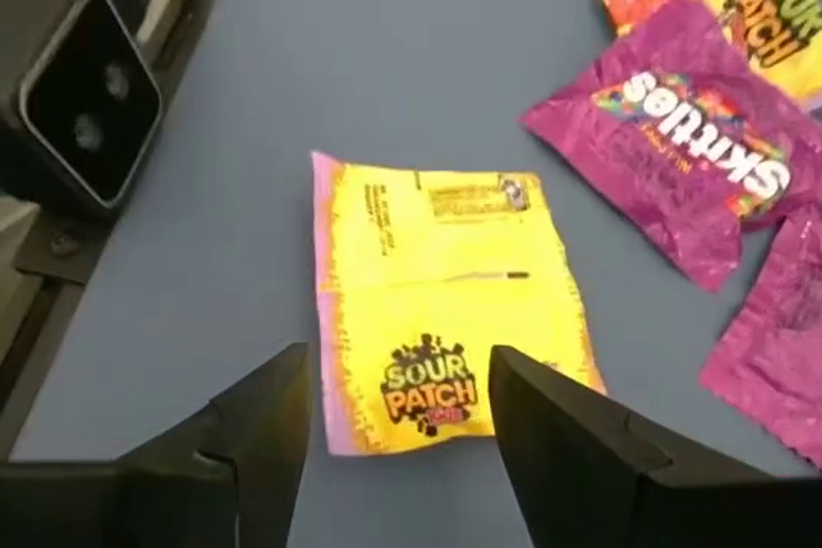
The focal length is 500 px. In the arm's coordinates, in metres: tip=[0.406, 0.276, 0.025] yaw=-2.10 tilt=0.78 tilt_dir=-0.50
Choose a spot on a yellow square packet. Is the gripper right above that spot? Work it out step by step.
Yellow square packet: at (440, 311)
Spot straight below the gripper: (403, 374)
Offset right in the image: about 0.010 m
Offset up in the image: about 0.016 m
Image right, in the arm's axes = (cos(yaw), sin(yaw)) = (cos(-2.10), sin(-2.10)) = (-0.505, -0.863)
Image up, in the arm's axes = (-sin(yaw), cos(yaw)) = (0.863, -0.505)
Move = offset right * image right + offset up * image up = 0.010 * (-0.505, -0.863) + 0.016 * (0.863, -0.505) = (0.009, -0.017) m
New position = tip + move = (0.406, 0.276) + (0.009, -0.017) = (0.415, 0.259) m
Distance to move = sqrt(0.009^2 + (-0.017)^2) = 0.019 m
Lined up (within 0.02 m)? 0.019 < 0.02, so yes
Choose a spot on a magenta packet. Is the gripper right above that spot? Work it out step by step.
Magenta packet: at (675, 113)
Spot straight below the gripper: (403, 374)
Offset right in the image: about 0.090 m
Offset up in the image: about 0.085 m
Image right, in the arm's axes = (cos(yaw), sin(yaw)) = (cos(-2.10), sin(-2.10)) = (-0.505, -0.863)
Image up, in the arm's axes = (-sin(yaw), cos(yaw)) = (0.863, -0.505)
Move = offset right * image right + offset up * image up = 0.090 * (-0.505, -0.863) + 0.085 * (0.863, -0.505) = (0.028, -0.121) m
New position = tip + move = (0.406, 0.276) + (0.028, -0.121) = (0.434, 0.155) m
Distance to move = sqrt(0.028^2 + (-0.121)^2) = 0.124 m
Lined up (within 0.02 m)? 0.124 >= 0.02, so no
